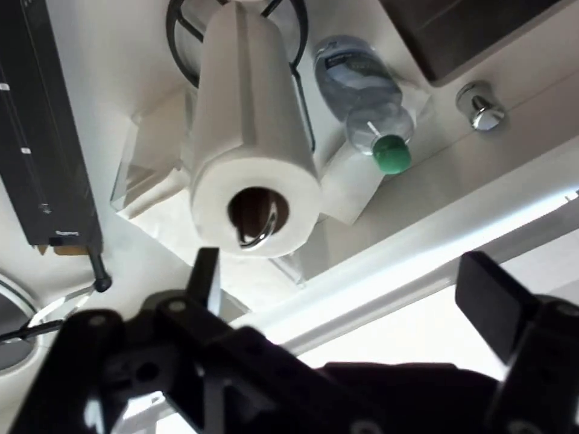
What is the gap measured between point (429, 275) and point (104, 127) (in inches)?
21.14

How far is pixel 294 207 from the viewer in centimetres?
28.8

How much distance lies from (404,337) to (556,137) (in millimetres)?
382

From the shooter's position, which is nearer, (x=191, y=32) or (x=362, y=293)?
(x=191, y=32)

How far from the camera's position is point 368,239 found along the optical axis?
678mm

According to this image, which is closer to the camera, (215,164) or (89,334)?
(89,334)

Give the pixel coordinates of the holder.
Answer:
(306, 108)

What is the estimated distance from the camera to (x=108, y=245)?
2.475ft

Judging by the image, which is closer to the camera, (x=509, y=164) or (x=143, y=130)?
(x=143, y=130)

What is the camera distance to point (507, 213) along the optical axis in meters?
0.642

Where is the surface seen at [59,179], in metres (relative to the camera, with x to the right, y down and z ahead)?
(-0.305, -0.050, 0.565)

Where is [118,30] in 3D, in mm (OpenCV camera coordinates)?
(-201, -219, 506)

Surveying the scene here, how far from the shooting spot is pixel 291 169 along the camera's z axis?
0.882ft

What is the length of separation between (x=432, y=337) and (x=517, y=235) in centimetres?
22.7

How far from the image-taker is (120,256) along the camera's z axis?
0.777 m

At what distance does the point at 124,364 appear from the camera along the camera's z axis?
0.350 ft

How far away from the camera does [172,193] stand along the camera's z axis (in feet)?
1.466

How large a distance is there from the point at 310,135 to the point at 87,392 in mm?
577
